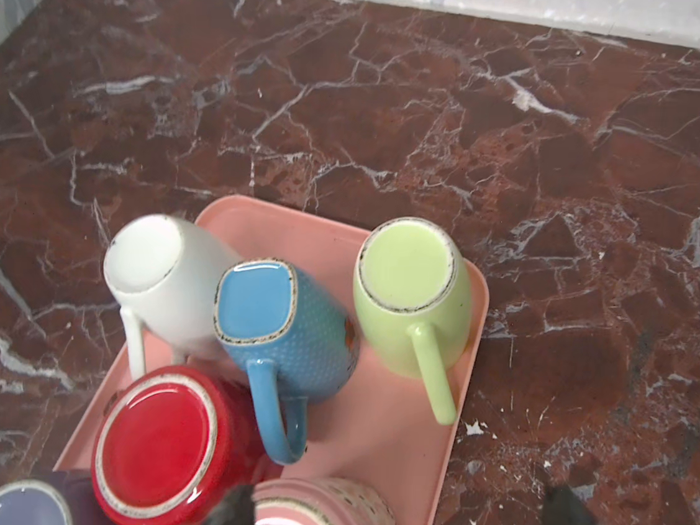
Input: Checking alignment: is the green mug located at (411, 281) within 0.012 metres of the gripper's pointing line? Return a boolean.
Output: False
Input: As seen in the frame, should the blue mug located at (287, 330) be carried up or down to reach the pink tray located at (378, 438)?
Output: Down.
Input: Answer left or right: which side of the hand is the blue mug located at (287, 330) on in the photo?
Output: Left.
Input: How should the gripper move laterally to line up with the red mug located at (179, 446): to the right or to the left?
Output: Left.
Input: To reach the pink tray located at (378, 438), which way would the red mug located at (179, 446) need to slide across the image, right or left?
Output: Right.
